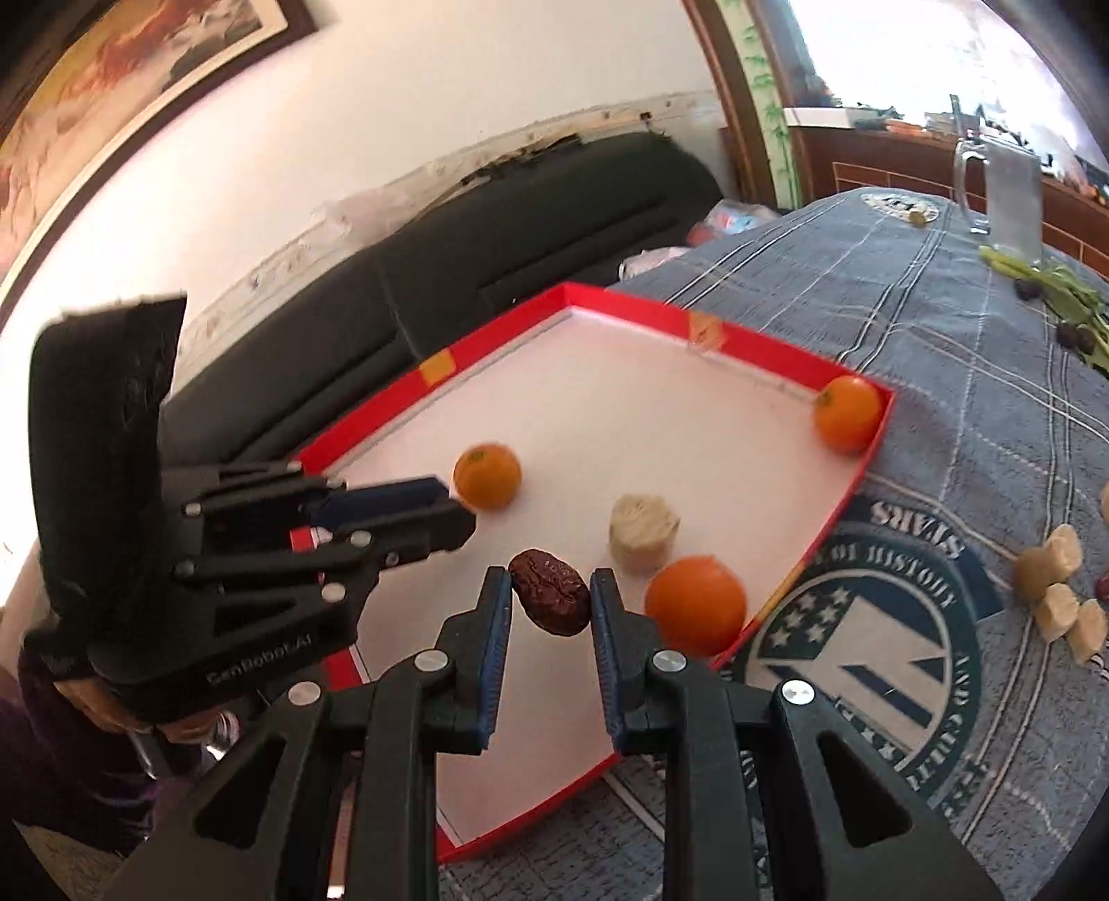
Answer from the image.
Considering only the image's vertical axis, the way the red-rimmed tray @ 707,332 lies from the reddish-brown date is up.
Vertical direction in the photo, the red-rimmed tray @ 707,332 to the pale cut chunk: down.
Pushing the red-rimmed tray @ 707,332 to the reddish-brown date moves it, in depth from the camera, closer
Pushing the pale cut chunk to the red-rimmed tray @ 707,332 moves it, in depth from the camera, farther
